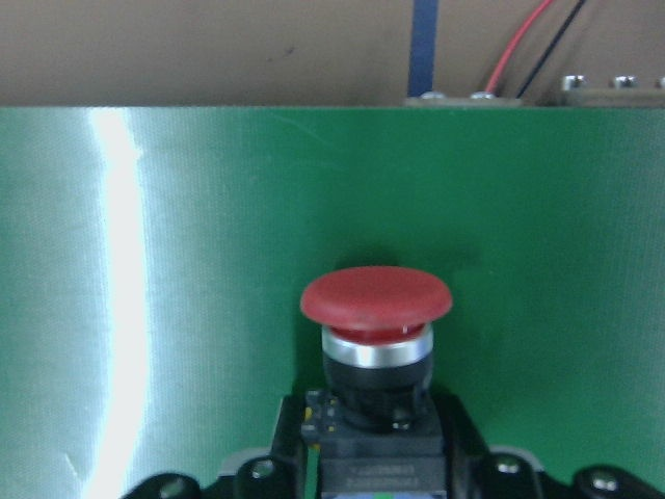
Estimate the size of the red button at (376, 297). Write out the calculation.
Physical size ~ 4.0 cm
Edge pixels: (300, 306), (448, 290)
Size in pixels = sqrt((448 - 300)**2 + (306 - 290)**2) = 149 px
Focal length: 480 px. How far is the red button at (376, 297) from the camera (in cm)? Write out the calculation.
Distance from the camera = focal length * physical size / size in pixels = 480 * 4.0 / 149 = 12.9 cm
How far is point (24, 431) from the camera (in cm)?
15.8
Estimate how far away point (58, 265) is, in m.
0.15
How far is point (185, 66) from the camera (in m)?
0.21
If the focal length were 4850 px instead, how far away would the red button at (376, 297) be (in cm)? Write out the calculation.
Distance from the camera = focal length * physical size / size in pixels = 4850 * 4.0 / 149 = 130.2 cm
